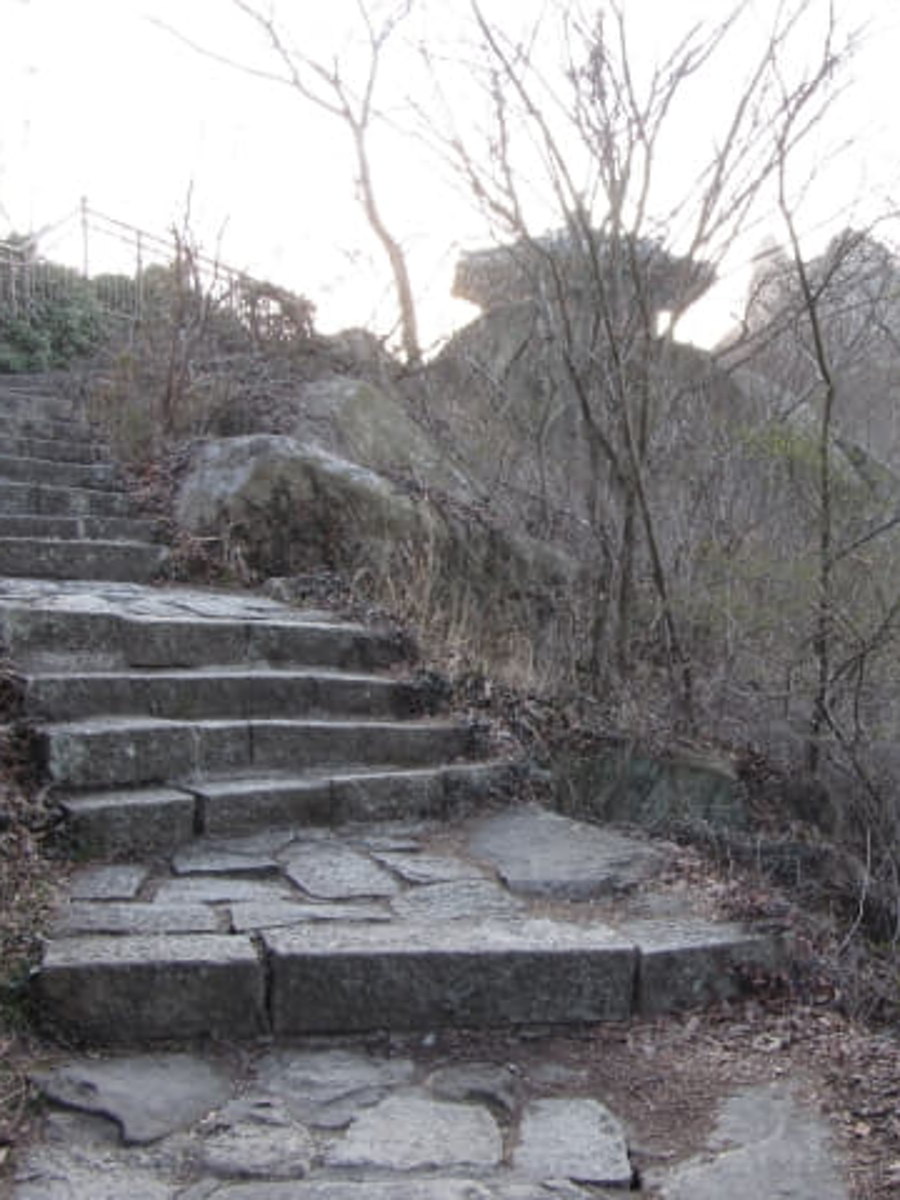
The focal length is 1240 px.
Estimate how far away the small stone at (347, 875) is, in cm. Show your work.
Opposite edges: (283, 873), (398, 883)
Actual span ≈ 33.4 cm
Span in pixels = √((398 − 283)² + (883 − 873)²) = 115 px
Distance from the camera = focal length × actual span / span in pixels = 1240 × 33.4 / 115 = 360.1 cm
